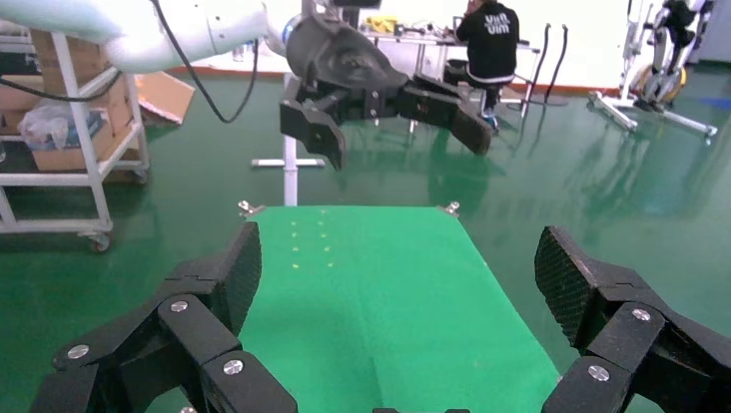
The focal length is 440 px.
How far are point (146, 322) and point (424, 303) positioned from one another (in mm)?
826

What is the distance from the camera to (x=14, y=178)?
181.8 centimetres

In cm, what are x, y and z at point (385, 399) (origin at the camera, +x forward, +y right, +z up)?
(69.2, 3.3, -31.0)

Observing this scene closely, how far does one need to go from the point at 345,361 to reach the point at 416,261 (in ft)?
1.08

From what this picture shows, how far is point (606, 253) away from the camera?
2.24 m

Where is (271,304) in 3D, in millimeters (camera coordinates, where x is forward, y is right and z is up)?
(870, -188, -196)

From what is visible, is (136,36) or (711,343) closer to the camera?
(711,343)

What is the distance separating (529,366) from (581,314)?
724 mm

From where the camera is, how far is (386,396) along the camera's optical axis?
2.286 feet

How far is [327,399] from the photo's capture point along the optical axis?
0.69 metres

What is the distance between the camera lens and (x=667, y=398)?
9.4 cm

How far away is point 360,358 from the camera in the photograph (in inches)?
29.93

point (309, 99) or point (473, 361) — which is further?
point (473, 361)

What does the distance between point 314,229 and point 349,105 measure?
80.2 centimetres

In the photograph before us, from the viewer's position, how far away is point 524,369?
748mm

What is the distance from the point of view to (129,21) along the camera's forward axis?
0.55m

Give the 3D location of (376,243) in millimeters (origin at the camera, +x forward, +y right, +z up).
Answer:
(1069, 28, -92)

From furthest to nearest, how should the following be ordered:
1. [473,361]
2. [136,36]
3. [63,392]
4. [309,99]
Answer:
1. [473,361]
2. [136,36]
3. [309,99]
4. [63,392]

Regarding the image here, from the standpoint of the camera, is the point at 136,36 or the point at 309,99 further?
the point at 136,36

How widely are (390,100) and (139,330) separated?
0.29 meters

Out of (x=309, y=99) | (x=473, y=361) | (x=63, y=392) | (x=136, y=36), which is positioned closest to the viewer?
(x=63, y=392)

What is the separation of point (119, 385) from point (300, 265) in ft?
2.97

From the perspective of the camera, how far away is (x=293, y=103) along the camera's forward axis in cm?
30.3
